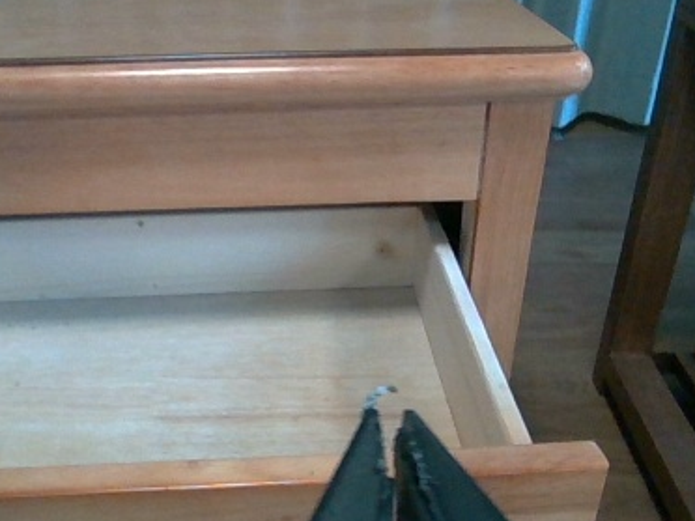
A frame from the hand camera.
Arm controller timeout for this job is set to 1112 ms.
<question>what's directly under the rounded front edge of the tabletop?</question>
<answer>a flat wooden panel</answer>
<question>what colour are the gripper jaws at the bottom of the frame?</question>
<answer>They're dark, close to black.</answer>
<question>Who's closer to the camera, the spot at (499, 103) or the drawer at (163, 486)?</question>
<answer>drawer at (163, 486)</answer>
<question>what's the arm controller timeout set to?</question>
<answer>1112 ms</answer>
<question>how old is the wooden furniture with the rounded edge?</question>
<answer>Can't tell its age from the photo.</answer>
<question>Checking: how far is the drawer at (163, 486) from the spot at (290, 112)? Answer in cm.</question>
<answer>22.0</answer>
